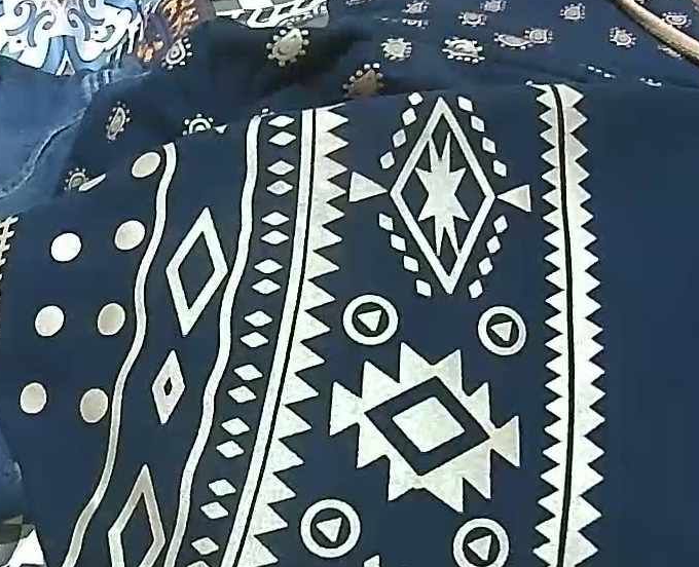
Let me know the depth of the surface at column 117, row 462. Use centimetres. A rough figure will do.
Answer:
In this image, the depth of the surface at column 117, row 462 is roughly 12 centimetres.
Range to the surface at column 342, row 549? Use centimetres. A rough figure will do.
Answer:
The distance from the camera to the surface at column 342, row 549 is 11 centimetres.
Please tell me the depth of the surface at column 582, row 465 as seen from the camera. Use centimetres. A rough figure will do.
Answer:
The surface at column 582, row 465 appears at a camera distance of 12 centimetres.
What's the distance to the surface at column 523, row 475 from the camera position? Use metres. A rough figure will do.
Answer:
Looking through the camera, the surface at column 523, row 475 is about 0.12 metres away.
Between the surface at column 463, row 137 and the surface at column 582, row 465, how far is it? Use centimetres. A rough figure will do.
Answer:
The distance of the surface at column 582, row 465 from the surface at column 463, row 137 is about 8 centimetres.
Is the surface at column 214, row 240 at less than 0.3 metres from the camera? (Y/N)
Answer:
Y
